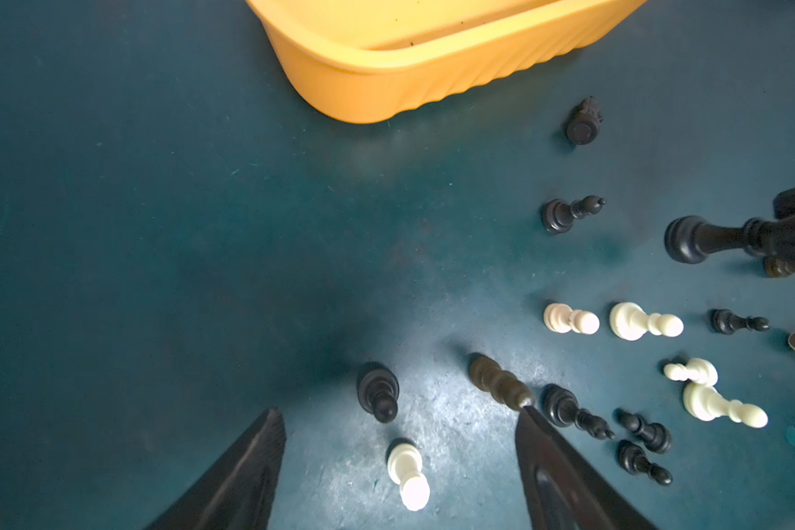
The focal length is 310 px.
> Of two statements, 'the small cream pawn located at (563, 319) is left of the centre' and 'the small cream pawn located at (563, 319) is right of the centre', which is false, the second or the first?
the first
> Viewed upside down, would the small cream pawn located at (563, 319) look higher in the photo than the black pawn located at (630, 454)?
no
